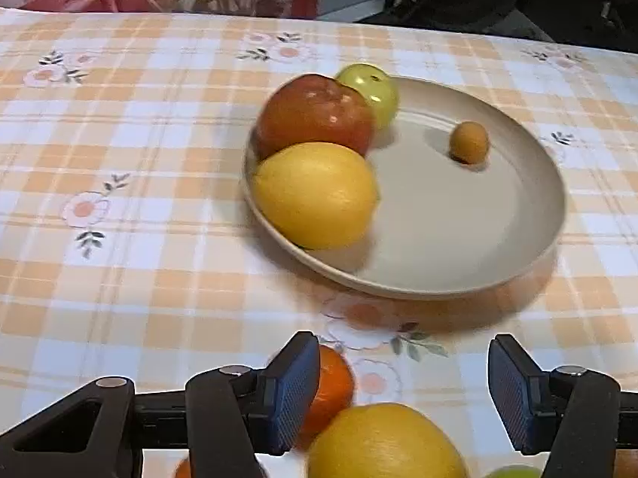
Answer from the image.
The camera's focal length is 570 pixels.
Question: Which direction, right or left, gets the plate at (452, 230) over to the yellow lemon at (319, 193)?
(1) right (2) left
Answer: 2

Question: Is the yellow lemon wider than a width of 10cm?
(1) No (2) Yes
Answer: 1

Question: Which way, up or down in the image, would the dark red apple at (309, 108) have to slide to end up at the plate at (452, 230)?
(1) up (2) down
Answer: 2

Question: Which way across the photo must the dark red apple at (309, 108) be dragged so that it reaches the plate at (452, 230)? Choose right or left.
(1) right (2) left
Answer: 1

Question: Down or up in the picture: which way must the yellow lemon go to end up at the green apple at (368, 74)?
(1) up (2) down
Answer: 1

